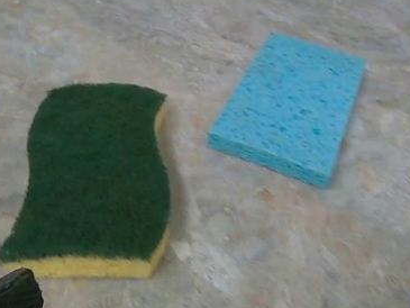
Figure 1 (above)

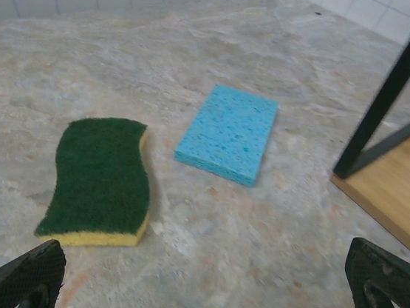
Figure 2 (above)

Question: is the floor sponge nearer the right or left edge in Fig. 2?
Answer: left

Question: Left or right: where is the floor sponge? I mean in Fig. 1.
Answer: left

